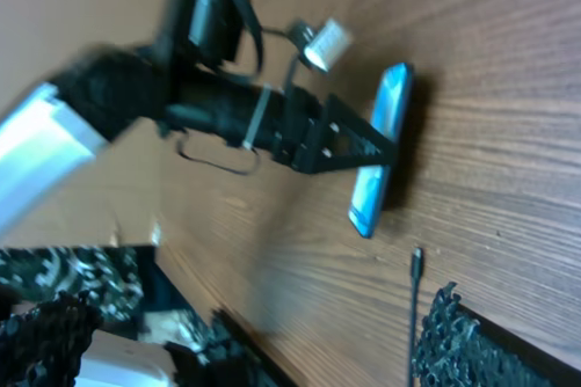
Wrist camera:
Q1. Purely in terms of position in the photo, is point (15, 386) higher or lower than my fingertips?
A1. Point (15, 386) is lower in the photo.

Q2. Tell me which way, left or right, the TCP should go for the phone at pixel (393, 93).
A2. I'm going with right.

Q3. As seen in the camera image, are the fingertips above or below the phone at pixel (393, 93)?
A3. The fingertips appear below the phone at pixel (393, 93) in the camera image.

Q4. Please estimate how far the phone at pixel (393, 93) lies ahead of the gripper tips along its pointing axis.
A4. Estimated 26.7 centimeters.

